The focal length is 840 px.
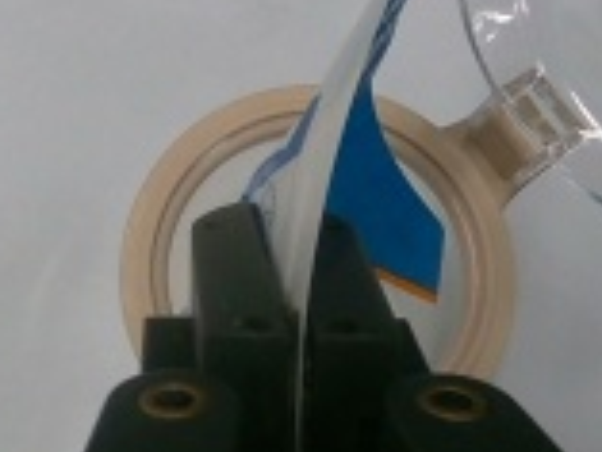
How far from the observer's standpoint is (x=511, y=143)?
171 mm

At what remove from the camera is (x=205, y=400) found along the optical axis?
78 mm

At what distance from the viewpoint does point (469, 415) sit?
0.255ft

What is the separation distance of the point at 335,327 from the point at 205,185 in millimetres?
87

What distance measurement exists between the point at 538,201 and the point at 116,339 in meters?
0.14

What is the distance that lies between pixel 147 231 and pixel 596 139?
8.5cm

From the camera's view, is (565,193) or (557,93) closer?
(557,93)

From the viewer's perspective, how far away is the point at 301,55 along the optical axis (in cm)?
27.7

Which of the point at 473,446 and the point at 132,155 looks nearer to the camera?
the point at 473,446

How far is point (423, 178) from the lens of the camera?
17.6 centimetres

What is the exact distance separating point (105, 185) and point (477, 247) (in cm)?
13.2

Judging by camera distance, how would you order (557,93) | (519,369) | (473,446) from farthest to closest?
(519,369) → (557,93) → (473,446)

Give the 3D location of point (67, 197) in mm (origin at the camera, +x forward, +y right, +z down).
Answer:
(258, -74, -9)

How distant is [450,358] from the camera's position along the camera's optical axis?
0.550 ft

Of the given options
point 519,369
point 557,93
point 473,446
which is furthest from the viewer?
point 519,369

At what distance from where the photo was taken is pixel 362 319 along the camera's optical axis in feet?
0.30

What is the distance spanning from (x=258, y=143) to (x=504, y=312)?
60mm

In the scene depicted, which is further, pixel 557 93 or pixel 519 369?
pixel 519 369

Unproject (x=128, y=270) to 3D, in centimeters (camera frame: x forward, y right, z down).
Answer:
(16.4, -3.5, 0.9)

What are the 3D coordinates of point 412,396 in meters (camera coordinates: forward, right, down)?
(0.080, 0.010, 0.016)

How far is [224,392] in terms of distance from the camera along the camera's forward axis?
7.9cm

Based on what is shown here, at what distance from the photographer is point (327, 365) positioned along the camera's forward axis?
8.8 cm
